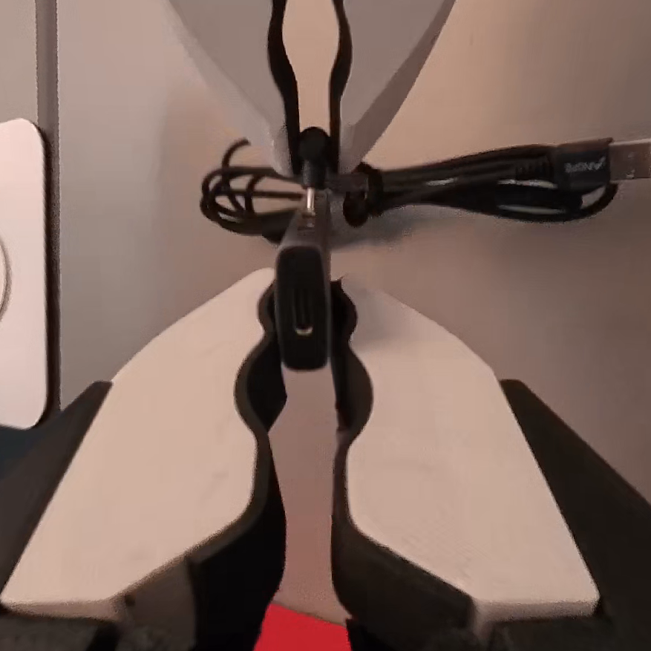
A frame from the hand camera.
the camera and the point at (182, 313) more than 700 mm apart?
Nope
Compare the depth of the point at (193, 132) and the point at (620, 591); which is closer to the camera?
The point at (620, 591)
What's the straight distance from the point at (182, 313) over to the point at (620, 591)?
321 mm
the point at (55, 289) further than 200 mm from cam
Yep
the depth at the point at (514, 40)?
256 mm
